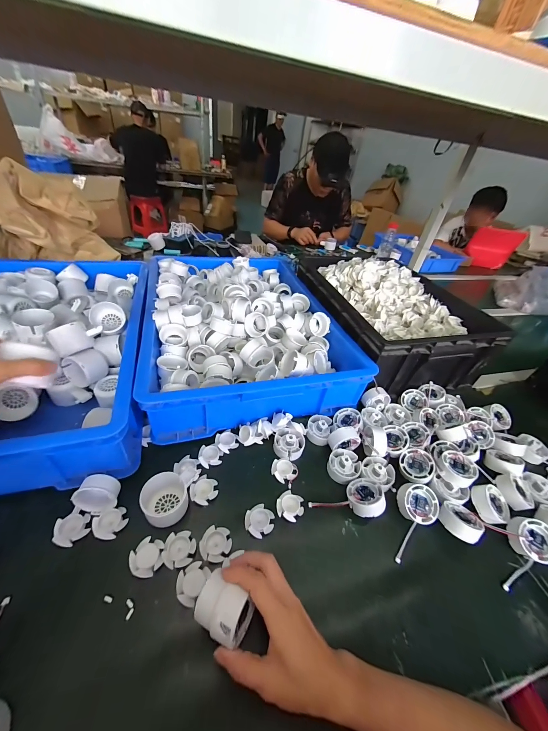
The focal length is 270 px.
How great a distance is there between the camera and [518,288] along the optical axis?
3.546ft

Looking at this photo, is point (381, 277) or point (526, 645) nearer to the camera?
point (526, 645)

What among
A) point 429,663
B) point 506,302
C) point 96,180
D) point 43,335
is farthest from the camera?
point 96,180

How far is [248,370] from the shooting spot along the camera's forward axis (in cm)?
53.5

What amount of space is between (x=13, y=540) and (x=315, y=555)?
39.2 centimetres

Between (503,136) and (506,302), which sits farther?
(506,302)

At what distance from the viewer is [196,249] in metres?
1.168

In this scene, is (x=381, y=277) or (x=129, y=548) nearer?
(x=129, y=548)

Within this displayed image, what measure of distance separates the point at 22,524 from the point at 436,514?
577mm

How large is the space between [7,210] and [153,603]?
86.8 centimetres

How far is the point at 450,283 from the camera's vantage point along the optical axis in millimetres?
1339

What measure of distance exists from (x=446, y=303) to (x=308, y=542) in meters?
0.667

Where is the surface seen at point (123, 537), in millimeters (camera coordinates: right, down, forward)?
(-200, 227, 354)

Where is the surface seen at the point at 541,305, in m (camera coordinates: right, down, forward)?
(1.034, -0.232, 1.032)

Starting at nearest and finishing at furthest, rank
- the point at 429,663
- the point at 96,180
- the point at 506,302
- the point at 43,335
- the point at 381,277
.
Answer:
the point at 429,663
the point at 43,335
the point at 381,277
the point at 506,302
the point at 96,180

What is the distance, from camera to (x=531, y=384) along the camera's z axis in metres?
0.675

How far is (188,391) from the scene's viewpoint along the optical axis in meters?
0.412

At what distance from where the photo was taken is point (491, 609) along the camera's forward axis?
33.8 centimetres

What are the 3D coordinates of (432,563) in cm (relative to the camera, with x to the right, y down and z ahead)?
(21.5, 27.0, 36.5)

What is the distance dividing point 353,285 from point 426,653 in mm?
687

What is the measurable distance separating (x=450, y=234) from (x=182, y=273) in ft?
5.741

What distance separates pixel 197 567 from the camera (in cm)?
33.6

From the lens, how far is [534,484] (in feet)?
1.516
